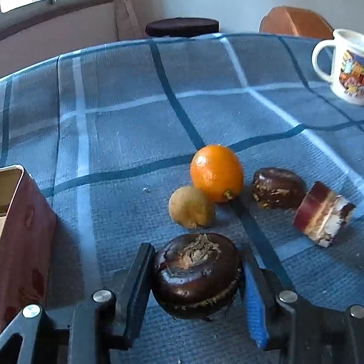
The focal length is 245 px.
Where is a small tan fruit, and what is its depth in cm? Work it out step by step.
Location: (190, 207)
Edges: (172, 192), (208, 226)
Size in pixels = √((208 − 172)² + (226 − 192)²) = 50 px
Physical size ≈ 3.0 cm
Depth = focal length × physical size ÷ size in pixels = 245 × 3.0 ÷ 50 = 14.7 cm
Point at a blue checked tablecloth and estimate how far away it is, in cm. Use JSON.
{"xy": [130, 111], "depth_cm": 24.7}
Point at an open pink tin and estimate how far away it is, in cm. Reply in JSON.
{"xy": [27, 223], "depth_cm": 11.9}
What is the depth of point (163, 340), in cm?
10.6
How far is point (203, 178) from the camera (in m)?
0.155
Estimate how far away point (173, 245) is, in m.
0.107
